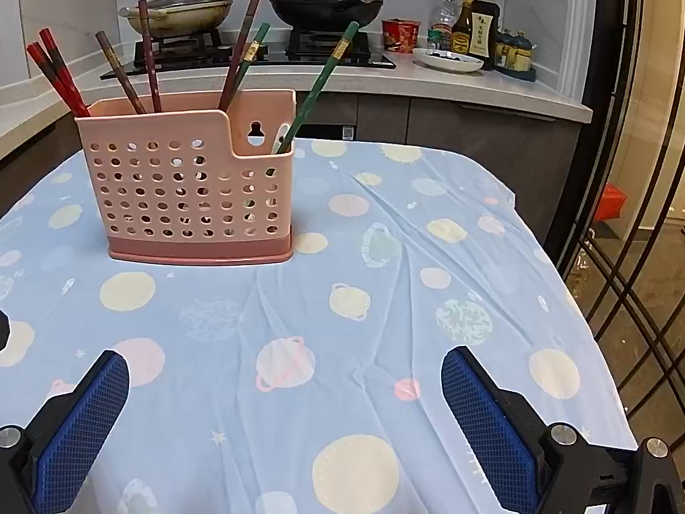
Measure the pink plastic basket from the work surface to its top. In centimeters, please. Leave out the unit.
14.0
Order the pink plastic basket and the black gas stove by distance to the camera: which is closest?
pink plastic basket
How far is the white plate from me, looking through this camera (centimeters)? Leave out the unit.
85.7
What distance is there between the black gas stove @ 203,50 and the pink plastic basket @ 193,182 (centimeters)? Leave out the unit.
88.9
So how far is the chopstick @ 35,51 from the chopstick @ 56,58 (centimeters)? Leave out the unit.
2.0
